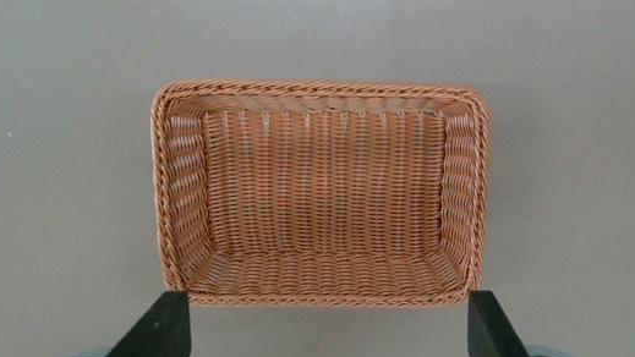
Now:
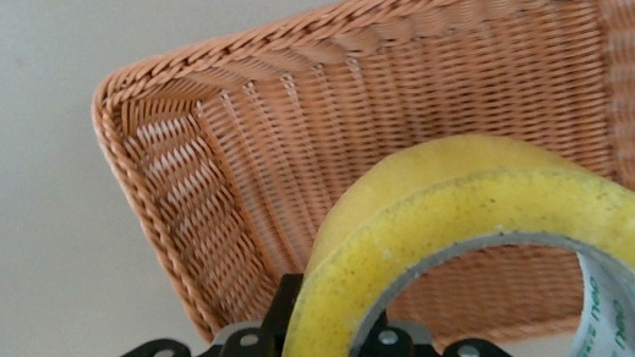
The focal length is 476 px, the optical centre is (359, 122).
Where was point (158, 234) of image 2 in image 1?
[162, 182]
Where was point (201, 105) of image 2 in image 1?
[208, 115]
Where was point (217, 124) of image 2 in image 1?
[214, 129]
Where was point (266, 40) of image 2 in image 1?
[267, 88]
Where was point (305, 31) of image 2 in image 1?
[289, 89]
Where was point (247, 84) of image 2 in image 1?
[241, 111]
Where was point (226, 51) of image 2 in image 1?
[244, 88]
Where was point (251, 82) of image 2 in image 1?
[244, 110]
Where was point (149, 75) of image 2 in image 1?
[196, 88]
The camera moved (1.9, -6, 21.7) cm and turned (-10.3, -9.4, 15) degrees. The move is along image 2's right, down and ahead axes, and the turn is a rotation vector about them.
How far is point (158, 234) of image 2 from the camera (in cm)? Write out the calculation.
Match in image 1: (162, 182)
Lens distortion: small
With the camera's turn undone = (162, 182) rotated by (10.3, 9.4, -15) degrees = (260, 132)
Shift in x = 260 - 158 = 102 px
Pixels from centre = 260 - 359 = -99 px
Depth = (focal length * move right - pixels from centre * move ahead) / shift = (476 * 1.9 - (-99) * 21.7) / 102 = (904.4 - (-2148.3)) / 102 = 3052.7 / 102 = 29.9 cm
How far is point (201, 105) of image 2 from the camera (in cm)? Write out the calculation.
Match in image 1: (208, 115)
Lens distortion: small
With the camera's turn undone = (208, 115) rotated by (10.3, 9.4, -15) degrees = (281, 60)
Shift in x = 281 - 201 = 80 px
Pixels from centre = 281 - 359 = -78 px
Depth = (focal length * move right - pixels from centre * move ahead) / shift = (476 * 1.9 - (-78) * 21.7) / 80 = (904.4 - (-1692.6)) / 80 = 2597 / 80 = 32.5 cm
